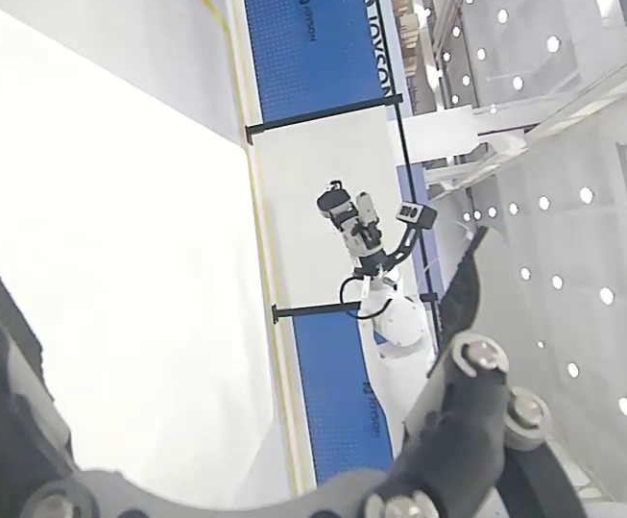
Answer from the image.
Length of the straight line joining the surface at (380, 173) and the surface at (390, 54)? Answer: I get 88 cm.
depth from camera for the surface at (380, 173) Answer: It's 339 cm away.
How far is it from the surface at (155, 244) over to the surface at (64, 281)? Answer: Roughly 17 cm in a straight line.
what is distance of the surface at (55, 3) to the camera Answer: 125 cm.
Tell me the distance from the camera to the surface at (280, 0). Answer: I'd say 343 cm.
